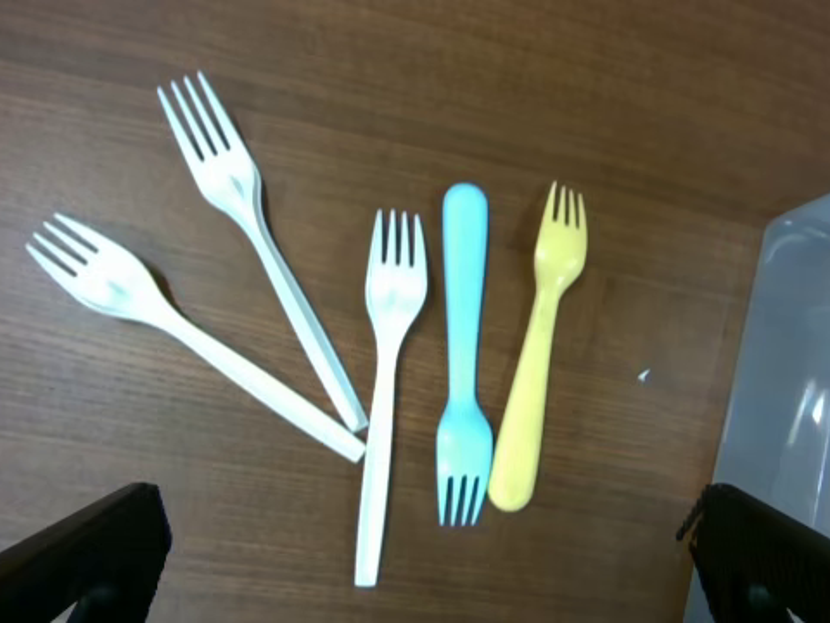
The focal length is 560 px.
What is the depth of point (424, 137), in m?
0.279
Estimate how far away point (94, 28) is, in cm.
25.8
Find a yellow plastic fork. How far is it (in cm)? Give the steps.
Pixel: (562, 236)
Endpoints: (508, 511), (572, 193)
Apparent size = √((572 - 508)² + (511 - 193)²) = 324 px
Real size ≈ 15.8 cm
Depth = focal length × real size / apparent size = 560 × 15.8 / 324 = 27.3 cm
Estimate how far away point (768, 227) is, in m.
0.307
